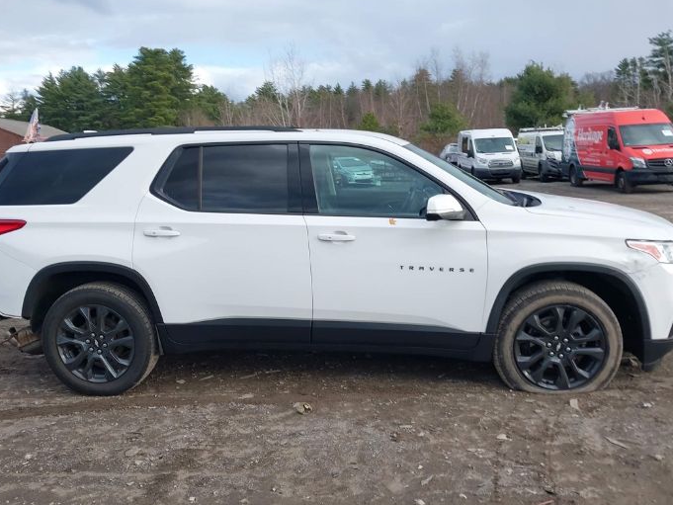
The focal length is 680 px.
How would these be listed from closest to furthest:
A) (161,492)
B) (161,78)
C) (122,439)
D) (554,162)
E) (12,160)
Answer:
1. (161,492)
2. (122,439)
3. (12,160)
4. (554,162)
5. (161,78)

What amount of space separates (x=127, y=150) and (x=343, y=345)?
2045 millimetres

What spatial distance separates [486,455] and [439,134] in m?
42.9

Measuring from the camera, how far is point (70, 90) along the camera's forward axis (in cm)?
6633

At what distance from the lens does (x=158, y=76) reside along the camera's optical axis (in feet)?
185

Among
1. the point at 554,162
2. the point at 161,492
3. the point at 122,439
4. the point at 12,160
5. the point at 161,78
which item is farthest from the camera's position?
the point at 161,78

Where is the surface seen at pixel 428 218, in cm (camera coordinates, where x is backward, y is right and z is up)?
(-444, 59, 22)

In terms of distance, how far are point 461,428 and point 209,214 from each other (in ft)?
7.03

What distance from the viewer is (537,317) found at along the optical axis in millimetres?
4536

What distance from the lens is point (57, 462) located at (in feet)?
12.8

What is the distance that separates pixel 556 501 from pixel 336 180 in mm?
2410

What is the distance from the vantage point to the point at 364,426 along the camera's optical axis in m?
4.25

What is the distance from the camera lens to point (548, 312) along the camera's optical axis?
179 inches

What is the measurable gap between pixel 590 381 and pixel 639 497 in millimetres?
1283

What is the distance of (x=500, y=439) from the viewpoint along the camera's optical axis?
4.03 meters

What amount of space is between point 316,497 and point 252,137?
8.15ft

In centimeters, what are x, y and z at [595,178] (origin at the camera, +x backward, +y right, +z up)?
(-2196, 821, 235)

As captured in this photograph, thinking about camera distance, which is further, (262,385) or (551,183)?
(551,183)

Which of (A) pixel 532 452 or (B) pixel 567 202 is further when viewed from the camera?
(B) pixel 567 202

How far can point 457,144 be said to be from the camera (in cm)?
3036

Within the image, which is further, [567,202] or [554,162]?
[554,162]

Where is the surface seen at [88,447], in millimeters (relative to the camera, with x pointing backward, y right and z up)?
(-4055, -1490, -1169)

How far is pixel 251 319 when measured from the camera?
465 centimetres
